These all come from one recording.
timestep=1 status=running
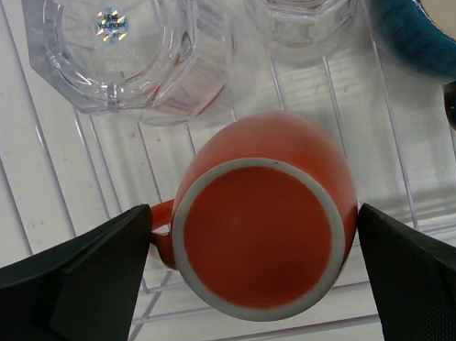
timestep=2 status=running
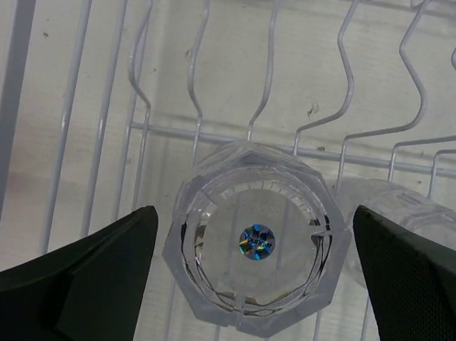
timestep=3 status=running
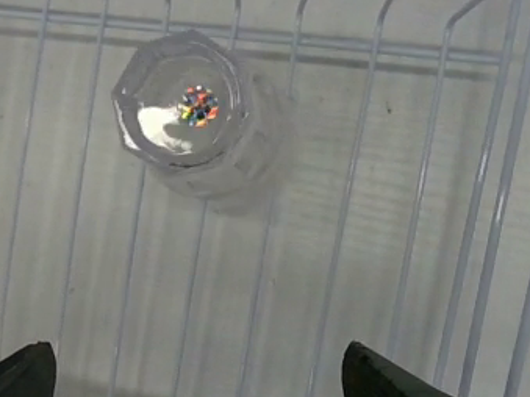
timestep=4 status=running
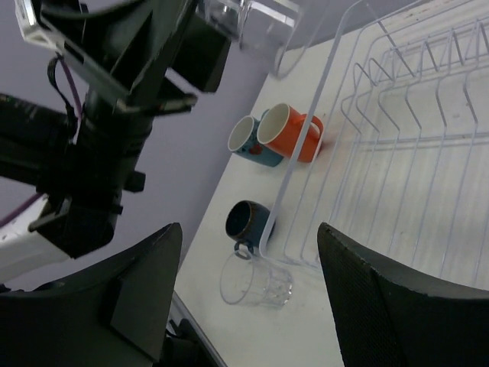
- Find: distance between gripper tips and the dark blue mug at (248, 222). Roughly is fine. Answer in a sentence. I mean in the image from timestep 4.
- Distance is 0.39 m.
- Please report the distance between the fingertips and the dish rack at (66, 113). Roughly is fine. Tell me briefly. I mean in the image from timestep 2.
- 0.16 m away.
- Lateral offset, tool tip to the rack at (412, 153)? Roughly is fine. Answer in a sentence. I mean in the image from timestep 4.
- It's 0.22 m right.
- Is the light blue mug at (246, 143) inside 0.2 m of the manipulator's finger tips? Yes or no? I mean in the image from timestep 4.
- no
